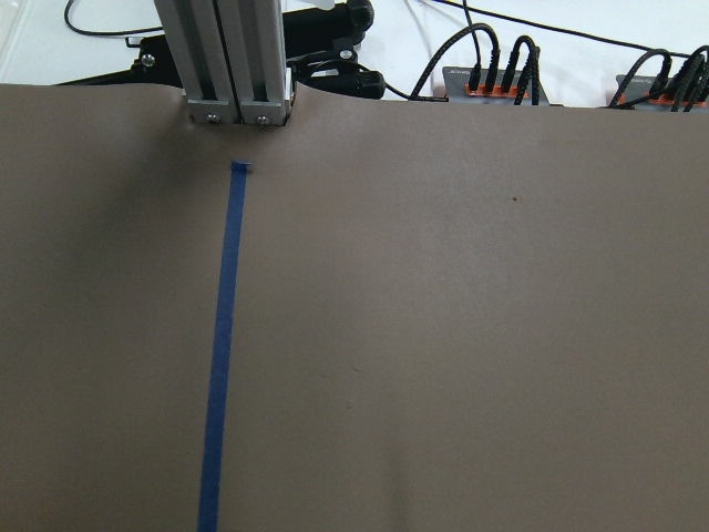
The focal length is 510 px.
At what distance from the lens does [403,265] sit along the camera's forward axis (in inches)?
12.84

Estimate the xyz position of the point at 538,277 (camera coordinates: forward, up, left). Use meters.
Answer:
(0.330, -0.009, -0.118)

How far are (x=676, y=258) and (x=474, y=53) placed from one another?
27.6cm

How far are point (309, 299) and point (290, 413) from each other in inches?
2.67

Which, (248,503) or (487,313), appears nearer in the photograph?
(248,503)

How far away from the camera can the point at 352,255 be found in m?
0.326

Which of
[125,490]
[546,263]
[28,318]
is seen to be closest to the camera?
[125,490]

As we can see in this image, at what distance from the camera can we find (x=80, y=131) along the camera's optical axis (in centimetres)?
34.4

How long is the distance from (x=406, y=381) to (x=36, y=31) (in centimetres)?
50.4

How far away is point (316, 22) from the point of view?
1.440ft

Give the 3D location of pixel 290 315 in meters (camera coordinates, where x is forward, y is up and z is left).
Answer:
(0.308, -0.031, 0.039)

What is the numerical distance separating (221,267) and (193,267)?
0.017 metres

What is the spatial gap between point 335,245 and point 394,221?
1.71 inches

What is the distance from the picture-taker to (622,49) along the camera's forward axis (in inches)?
21.20

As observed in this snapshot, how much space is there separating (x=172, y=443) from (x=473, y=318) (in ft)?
0.616

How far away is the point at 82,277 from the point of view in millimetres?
308

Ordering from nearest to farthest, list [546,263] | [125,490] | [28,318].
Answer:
[125,490] → [28,318] → [546,263]

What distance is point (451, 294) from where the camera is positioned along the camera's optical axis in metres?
0.321

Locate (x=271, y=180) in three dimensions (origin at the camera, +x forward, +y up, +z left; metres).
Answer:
(0.341, 0.056, 0.056)

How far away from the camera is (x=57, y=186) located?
0.328 m

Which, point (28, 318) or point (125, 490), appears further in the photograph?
point (28, 318)

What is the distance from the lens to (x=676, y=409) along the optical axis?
12.01 inches
